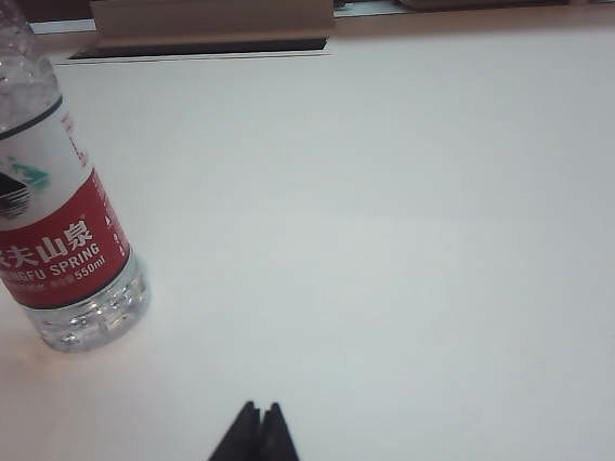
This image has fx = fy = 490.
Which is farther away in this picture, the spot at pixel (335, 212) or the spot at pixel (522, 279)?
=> the spot at pixel (335, 212)
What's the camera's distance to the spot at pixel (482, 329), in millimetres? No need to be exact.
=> 251 millimetres
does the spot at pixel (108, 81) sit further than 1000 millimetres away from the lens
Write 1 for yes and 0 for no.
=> 0
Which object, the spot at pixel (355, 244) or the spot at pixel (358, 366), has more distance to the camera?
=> the spot at pixel (355, 244)
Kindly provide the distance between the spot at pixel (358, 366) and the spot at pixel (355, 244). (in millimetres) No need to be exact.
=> 94 millimetres
